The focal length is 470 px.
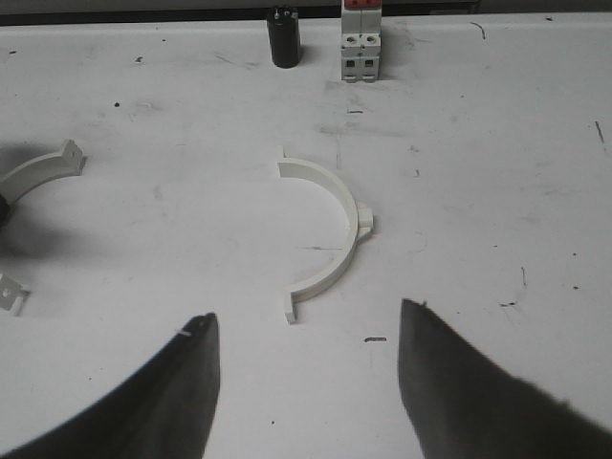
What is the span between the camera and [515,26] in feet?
1.577

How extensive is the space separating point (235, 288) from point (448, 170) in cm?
20.2

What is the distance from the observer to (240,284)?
360 mm

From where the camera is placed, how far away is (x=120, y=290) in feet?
1.199

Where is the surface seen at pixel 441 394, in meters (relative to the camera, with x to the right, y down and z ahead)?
(0.026, 0.033, 0.088)

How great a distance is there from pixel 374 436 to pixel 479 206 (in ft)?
0.633

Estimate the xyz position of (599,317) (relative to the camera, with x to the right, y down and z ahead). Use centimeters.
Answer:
(20.3, 6.8, 32.6)

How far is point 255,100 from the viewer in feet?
1.502

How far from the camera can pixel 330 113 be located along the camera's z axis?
0.442m

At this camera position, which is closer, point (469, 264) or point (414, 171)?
point (469, 264)

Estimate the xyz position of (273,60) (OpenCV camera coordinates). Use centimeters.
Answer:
(-3.1, -16.1, 48.2)

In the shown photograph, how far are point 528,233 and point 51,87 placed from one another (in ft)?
1.558

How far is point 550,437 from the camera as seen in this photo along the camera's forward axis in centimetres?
6.3

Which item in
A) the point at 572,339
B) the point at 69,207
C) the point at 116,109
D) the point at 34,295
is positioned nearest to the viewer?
the point at 572,339

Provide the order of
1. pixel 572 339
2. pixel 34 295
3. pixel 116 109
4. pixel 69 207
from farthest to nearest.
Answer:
pixel 116 109 → pixel 69 207 → pixel 34 295 → pixel 572 339

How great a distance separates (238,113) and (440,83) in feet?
0.636

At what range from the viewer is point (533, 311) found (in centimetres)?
33.2

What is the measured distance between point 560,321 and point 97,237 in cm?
35.8

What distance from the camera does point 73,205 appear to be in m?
0.412

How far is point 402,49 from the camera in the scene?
1.563 ft

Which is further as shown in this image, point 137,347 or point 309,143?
point 309,143

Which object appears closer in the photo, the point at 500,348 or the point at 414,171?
the point at 500,348

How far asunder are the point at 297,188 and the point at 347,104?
0.341ft
